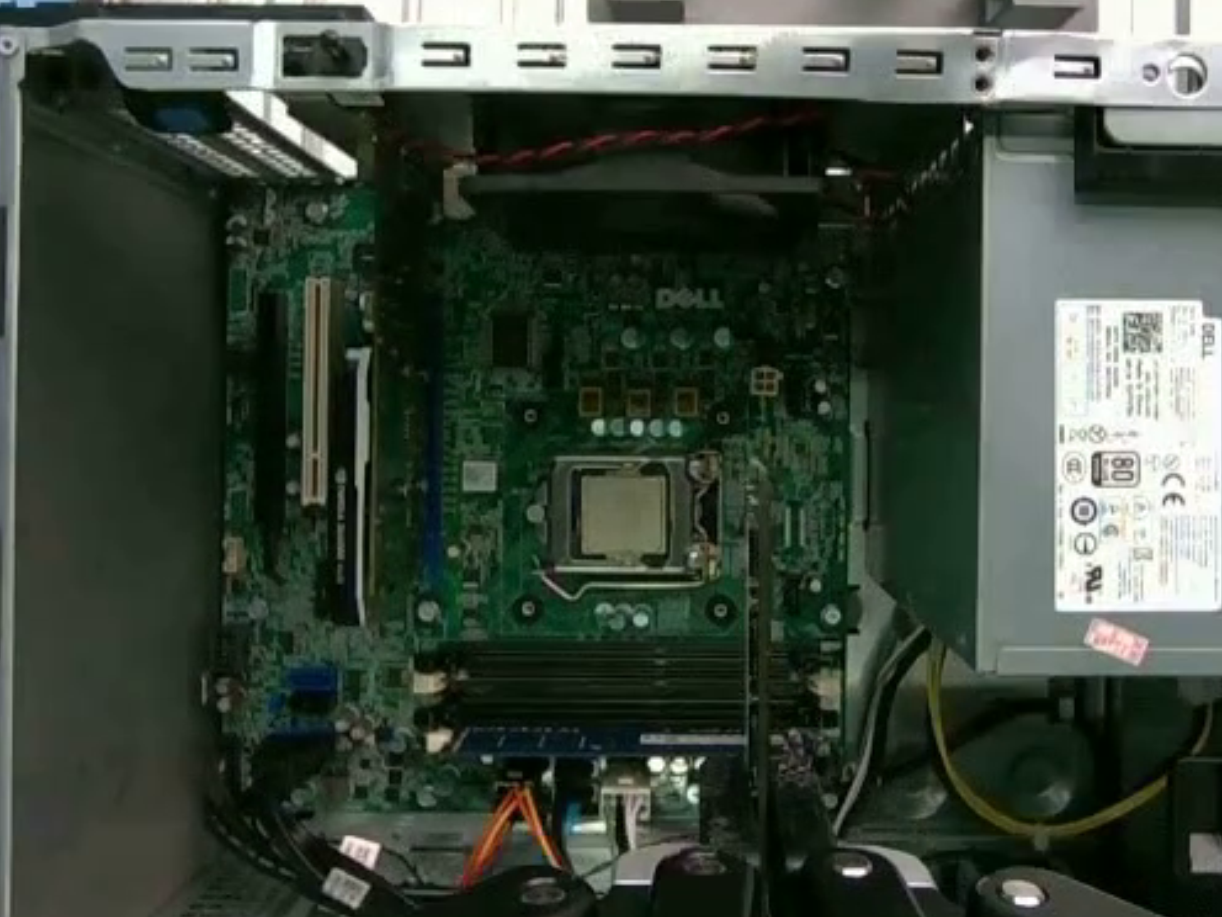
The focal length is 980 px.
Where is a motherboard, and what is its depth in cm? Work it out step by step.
Location: (498, 449)
Edge pixels: (224, 495), (850, 510)
Size in the image = sqrt((850 - 224)**2 + (510 - 495)**2) = 626 px
Actual size ~ 24.3 cm
Distance = focal length * actual size / size in the image = 980 * 24.3 / 626 = 38.0 cm
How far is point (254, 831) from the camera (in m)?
0.330
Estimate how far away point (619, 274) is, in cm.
38.0
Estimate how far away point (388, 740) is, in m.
0.376
